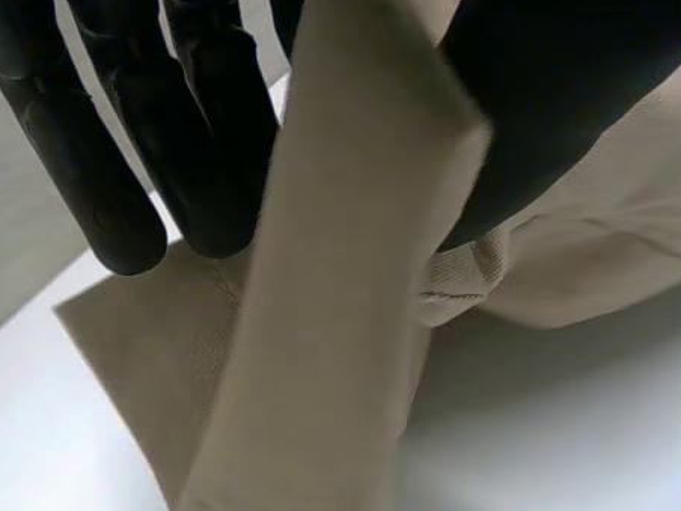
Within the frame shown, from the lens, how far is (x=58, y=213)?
0.581 m

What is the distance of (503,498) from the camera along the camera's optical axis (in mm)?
191

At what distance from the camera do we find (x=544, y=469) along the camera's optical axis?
192 millimetres

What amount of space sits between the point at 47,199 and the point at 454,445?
20.00 inches

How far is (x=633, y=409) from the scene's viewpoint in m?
0.194

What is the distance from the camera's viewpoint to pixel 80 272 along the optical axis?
0.559 meters

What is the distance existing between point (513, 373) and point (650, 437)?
52mm

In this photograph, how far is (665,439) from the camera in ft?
0.600

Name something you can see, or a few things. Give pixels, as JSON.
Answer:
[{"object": "tan cloth", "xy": [332, 348]}]

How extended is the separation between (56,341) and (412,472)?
0.349 meters

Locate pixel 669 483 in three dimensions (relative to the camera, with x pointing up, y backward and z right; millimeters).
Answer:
(-64, -173, 92)

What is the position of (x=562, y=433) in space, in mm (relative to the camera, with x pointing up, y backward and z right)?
(-58, -197, 72)

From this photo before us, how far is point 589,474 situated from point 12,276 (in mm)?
548

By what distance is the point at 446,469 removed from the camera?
207 mm

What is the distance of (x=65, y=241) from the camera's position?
590 mm
